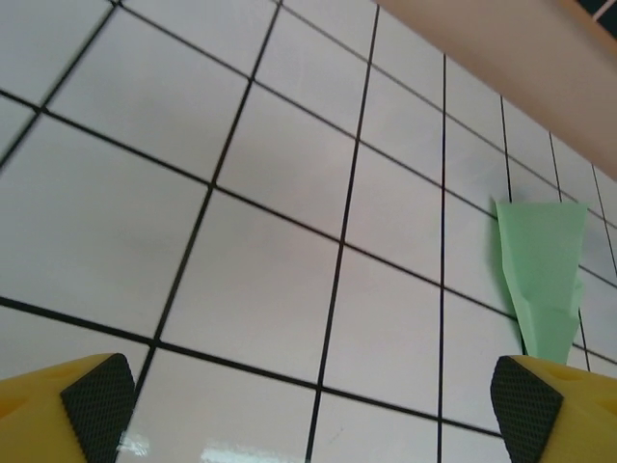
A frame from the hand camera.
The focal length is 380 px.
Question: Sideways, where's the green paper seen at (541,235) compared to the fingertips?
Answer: Right 8.8 in

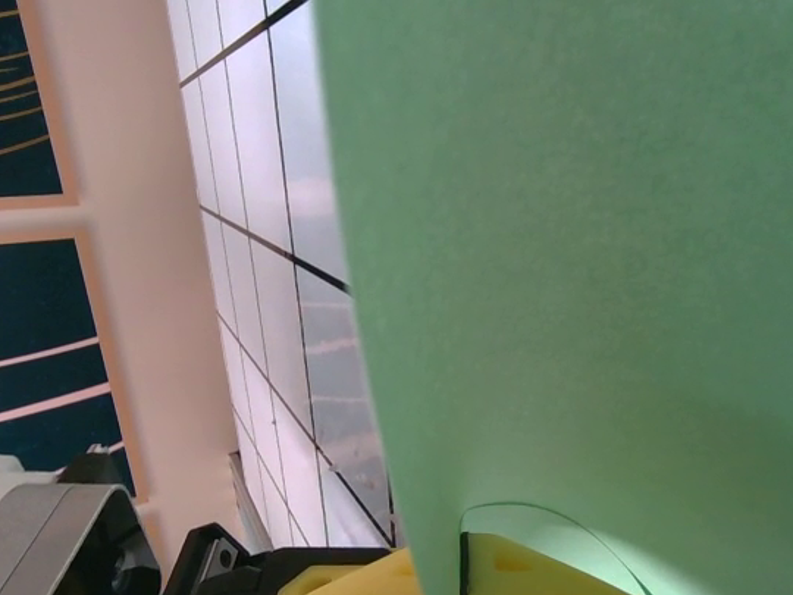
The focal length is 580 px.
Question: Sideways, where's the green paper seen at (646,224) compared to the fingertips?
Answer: Right 1.1 in

